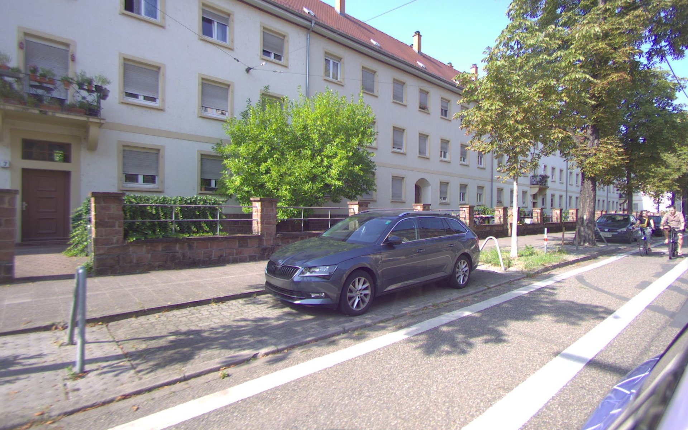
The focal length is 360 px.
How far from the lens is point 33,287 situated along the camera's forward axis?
19.2 feet

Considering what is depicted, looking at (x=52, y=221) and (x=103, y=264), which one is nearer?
(x=103, y=264)

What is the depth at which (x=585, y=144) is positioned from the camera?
14356 mm

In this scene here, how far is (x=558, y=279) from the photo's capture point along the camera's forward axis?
26.1ft

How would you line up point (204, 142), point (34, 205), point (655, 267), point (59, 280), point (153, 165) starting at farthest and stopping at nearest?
point (204, 142) > point (153, 165) > point (34, 205) > point (655, 267) > point (59, 280)

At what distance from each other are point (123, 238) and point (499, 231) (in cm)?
1681

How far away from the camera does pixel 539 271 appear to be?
8.83m

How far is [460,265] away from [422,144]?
1845 cm

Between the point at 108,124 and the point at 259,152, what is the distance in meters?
5.18

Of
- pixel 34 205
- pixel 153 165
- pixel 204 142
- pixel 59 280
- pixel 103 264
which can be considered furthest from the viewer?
pixel 204 142

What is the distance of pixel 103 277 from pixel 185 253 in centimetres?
169

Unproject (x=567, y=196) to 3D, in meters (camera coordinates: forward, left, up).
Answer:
(43.39, -27.76, 1.63)

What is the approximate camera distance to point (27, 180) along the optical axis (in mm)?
11037

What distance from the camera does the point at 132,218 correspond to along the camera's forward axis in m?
7.92

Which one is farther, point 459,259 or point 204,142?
point 204,142

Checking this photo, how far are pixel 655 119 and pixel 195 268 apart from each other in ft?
81.0

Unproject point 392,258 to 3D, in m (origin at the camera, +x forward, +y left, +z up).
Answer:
(5.62, -0.84, -0.73)

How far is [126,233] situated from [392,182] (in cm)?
1658

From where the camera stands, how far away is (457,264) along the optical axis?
682 centimetres

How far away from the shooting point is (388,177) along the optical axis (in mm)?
21769

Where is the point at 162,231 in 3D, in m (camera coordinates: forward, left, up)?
(8.28, 4.12, -0.46)

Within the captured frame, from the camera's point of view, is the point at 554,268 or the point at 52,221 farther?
the point at 52,221

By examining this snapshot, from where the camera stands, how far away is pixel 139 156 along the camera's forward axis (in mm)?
13028
